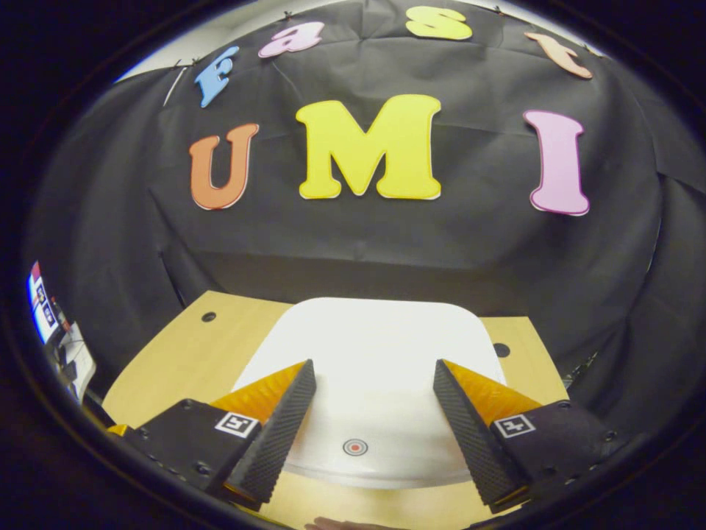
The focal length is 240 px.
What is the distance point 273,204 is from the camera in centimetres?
59.4

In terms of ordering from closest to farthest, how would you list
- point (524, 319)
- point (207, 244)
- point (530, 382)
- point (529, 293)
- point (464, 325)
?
point (464, 325) < point (530, 382) < point (529, 293) < point (524, 319) < point (207, 244)

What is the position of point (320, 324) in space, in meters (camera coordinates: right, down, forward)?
(-0.032, 0.064, 0.216)

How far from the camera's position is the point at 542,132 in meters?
0.30

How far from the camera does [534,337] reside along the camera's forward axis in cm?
47.8

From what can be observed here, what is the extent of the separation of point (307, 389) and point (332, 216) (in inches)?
19.36

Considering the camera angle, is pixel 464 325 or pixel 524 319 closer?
pixel 464 325

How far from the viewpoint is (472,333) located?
185 mm

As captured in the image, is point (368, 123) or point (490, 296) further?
point (490, 296)

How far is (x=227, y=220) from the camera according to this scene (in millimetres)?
652

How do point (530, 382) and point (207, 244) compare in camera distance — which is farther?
point (207, 244)

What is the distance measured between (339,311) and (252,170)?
558 millimetres

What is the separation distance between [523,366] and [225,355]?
29.53 inches

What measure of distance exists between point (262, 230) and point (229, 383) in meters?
0.47

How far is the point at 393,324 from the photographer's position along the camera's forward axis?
211 millimetres

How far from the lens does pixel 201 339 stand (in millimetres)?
563

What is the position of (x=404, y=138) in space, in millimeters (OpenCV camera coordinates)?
(105, -315, 438)

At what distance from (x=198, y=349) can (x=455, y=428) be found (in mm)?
687

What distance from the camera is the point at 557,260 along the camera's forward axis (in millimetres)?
428

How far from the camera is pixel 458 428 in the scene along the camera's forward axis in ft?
0.27

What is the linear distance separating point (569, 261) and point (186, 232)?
1234 millimetres

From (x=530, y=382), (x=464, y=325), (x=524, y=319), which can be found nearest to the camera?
(x=464, y=325)

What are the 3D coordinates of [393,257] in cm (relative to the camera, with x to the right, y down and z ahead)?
(9.7, -2.2, 56.9)
